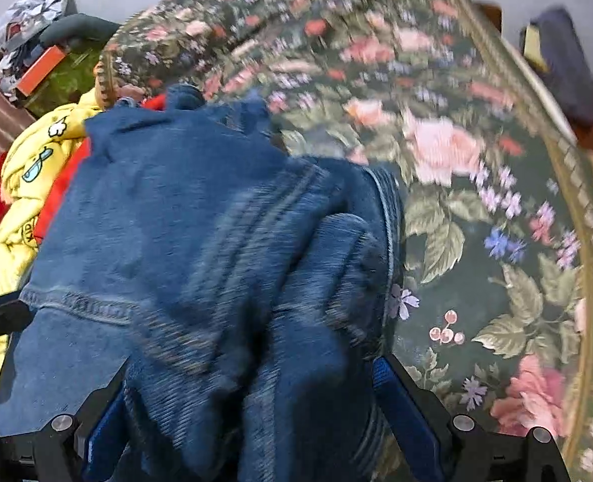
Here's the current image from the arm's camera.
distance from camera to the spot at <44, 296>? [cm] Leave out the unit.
12.9
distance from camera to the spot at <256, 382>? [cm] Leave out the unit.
8.2
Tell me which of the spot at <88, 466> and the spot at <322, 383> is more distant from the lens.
spot at <322, 383>
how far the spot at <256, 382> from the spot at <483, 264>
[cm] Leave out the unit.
12.7
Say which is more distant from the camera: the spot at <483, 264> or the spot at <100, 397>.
spot at <483, 264>
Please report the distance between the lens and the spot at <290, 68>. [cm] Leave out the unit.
25.9
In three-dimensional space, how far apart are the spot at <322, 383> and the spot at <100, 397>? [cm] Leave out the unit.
6.6
